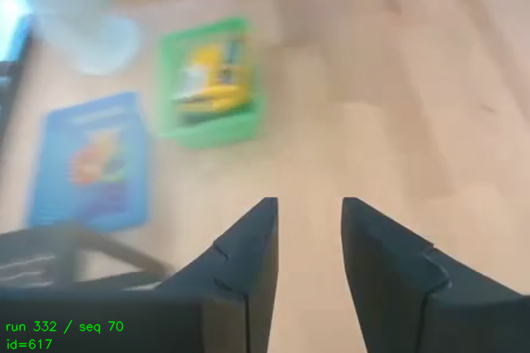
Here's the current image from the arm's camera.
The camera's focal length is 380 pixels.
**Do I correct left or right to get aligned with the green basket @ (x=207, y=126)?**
I'm going with left.

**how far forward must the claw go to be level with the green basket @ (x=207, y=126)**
Approximately 27.7 cm.

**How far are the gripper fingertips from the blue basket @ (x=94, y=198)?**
My estimate: 37.0 cm.

